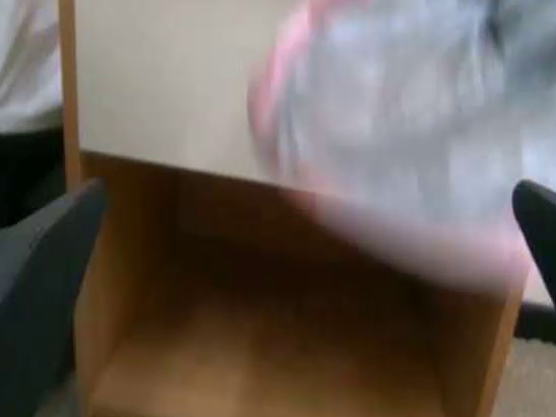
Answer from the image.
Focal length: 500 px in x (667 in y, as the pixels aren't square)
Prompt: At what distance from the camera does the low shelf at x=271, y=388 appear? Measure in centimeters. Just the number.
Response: 54.4

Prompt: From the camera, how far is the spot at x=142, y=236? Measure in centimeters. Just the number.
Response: 59.1

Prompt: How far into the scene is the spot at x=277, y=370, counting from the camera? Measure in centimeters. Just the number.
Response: 56.3

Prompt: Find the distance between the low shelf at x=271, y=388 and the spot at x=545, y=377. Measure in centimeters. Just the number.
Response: 43.9

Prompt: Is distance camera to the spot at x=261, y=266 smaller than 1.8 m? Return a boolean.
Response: true

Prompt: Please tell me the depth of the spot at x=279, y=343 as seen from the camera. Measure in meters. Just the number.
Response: 0.597

